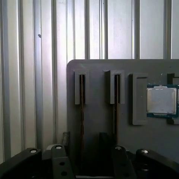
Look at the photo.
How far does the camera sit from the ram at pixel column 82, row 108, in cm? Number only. 16.2
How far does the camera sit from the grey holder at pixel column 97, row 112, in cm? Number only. 17.3
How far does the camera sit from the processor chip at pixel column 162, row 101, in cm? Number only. 16.5
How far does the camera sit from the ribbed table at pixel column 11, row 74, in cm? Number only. 17.7
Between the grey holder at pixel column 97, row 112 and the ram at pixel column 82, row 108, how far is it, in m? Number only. 0.022
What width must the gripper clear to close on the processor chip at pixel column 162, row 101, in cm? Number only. 3.3
